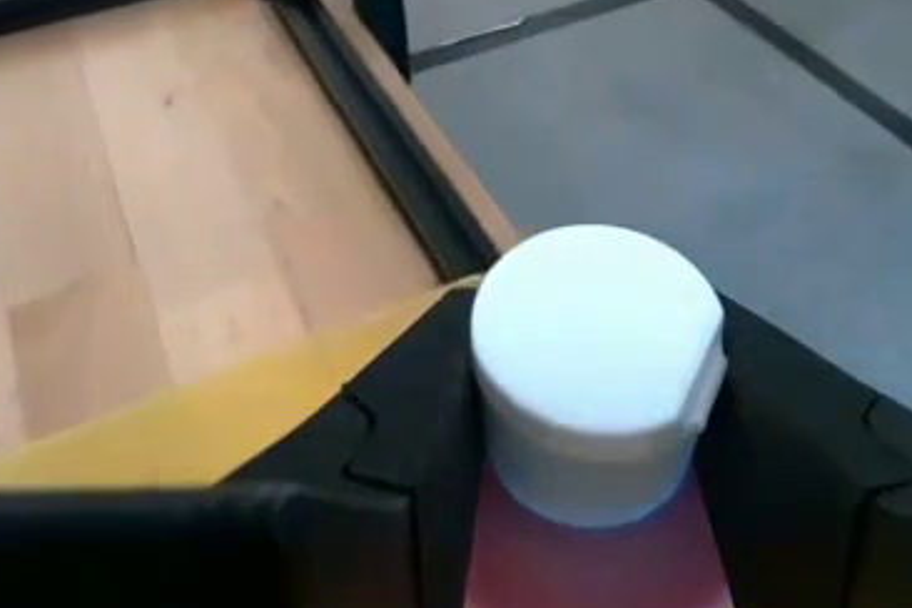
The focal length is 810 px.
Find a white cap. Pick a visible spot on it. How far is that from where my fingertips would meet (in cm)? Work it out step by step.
Where the fingertips would meet: pixel (593, 325), depth ≈ 10.9 cm
White cap: pixel (599, 310), depth ≈ 8.7 cm
Forward = object depth − fingertip depth = 8.7 − 10.9 = -2.2 cm
Right of the fingertips ≈ -0.1 cm
Down from the fingertips ≈ -0.5 cm
Total distance = √(forward² + right² + down²) = √((-2.2)² + (-0.1)² + (-0.5)²) = 2.3 cm
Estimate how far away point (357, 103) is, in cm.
36.3
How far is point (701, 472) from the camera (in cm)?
9.3
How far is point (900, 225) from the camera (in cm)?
146.8
